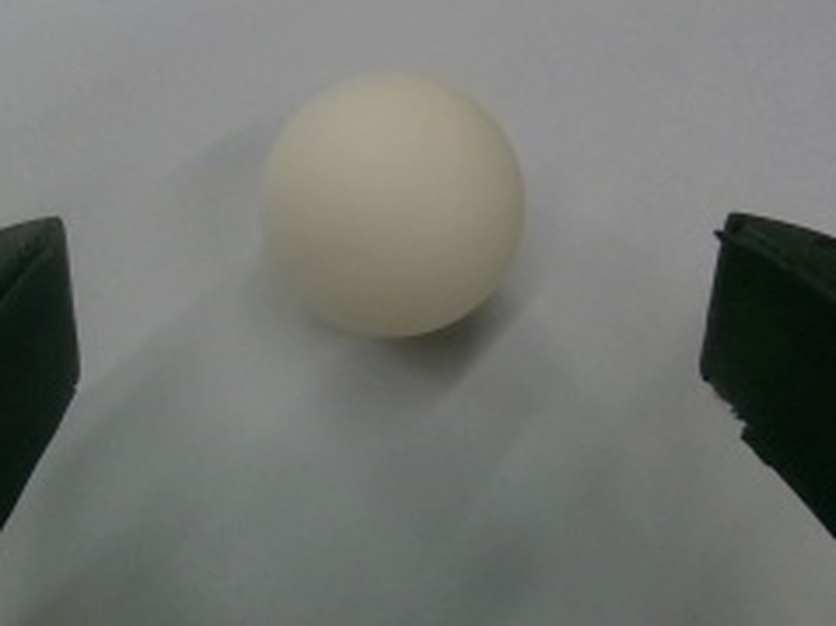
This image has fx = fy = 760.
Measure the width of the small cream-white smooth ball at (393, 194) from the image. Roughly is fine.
4 cm

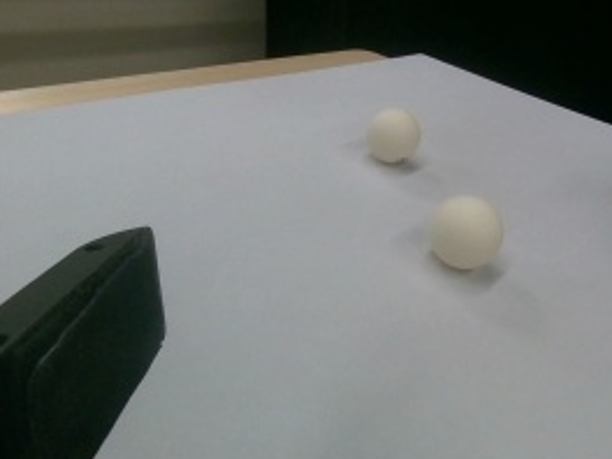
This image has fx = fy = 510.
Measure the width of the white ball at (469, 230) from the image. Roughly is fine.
4 cm

